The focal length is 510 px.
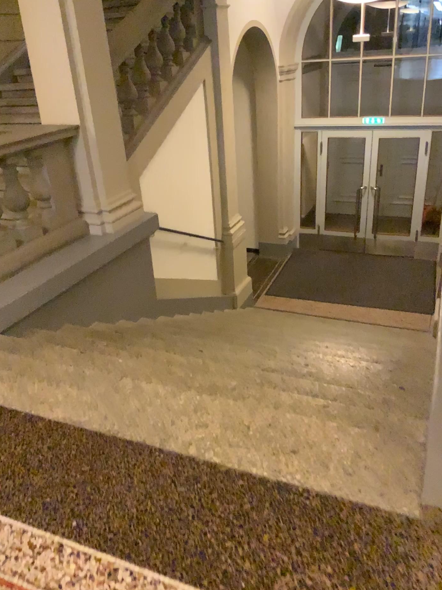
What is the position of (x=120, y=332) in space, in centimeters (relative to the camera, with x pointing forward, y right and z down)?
(381, -76, 28)

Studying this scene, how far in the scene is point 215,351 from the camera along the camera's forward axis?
3.40 meters

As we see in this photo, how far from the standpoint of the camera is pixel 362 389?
275cm

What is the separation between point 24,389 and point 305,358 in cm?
187

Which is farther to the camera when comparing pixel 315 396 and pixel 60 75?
pixel 60 75

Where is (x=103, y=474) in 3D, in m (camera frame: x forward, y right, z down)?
(1.85, -0.43, 0.65)

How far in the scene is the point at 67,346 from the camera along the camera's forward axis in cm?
283

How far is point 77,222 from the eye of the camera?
4.17 metres

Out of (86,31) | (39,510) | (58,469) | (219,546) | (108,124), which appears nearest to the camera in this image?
(219,546)

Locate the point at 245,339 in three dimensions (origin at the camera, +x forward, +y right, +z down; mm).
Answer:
(4017, 198, 348)

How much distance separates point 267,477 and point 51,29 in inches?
139

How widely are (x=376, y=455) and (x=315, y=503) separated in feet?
1.08

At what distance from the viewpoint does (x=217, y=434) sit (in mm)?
2005

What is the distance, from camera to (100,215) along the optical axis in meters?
4.32

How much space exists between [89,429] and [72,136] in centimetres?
261

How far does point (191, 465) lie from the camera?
73.5 inches

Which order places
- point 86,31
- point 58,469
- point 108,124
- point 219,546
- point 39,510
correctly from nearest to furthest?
1. point 219,546
2. point 39,510
3. point 58,469
4. point 86,31
5. point 108,124

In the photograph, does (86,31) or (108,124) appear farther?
(108,124)

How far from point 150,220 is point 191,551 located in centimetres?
330

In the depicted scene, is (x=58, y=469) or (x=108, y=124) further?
(x=108, y=124)

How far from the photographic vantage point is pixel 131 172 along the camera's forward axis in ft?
14.7

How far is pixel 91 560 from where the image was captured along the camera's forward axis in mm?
1548

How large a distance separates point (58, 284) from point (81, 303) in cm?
43
